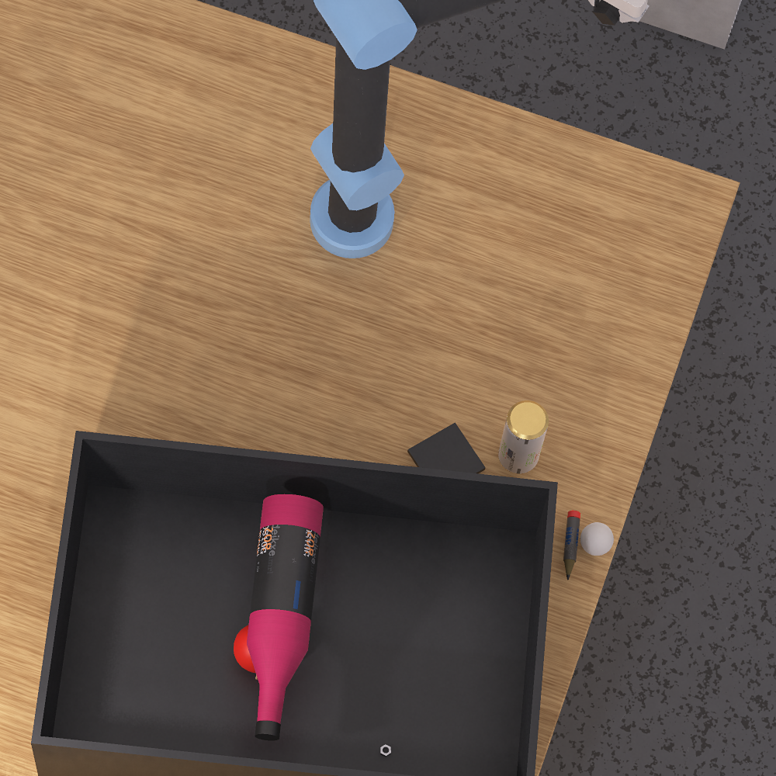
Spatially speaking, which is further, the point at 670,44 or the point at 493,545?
the point at 670,44

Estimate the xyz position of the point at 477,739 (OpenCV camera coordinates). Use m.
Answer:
(0.112, 0.441, 3.800)

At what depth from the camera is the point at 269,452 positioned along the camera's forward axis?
375.0 cm

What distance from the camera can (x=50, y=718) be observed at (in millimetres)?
3720

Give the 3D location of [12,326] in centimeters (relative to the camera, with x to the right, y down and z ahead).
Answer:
(-49.3, -8.1, 397.8)

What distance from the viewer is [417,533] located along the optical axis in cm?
389.7

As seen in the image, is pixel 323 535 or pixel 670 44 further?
pixel 670 44

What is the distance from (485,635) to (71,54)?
98.8 cm

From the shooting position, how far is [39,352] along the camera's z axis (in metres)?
3.966

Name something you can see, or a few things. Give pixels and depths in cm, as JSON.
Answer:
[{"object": "marker", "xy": [571, 541], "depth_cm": 388.9}, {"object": "bottle", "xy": [282, 600], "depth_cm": 370.9}]

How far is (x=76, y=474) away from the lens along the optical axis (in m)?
3.726

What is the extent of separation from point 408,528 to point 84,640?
1.441ft

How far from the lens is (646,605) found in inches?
180.13

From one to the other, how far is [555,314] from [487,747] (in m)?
0.601

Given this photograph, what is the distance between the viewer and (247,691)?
3.808 metres

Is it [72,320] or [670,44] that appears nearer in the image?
[72,320]

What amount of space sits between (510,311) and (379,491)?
354 millimetres

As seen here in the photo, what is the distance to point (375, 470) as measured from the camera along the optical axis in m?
3.749
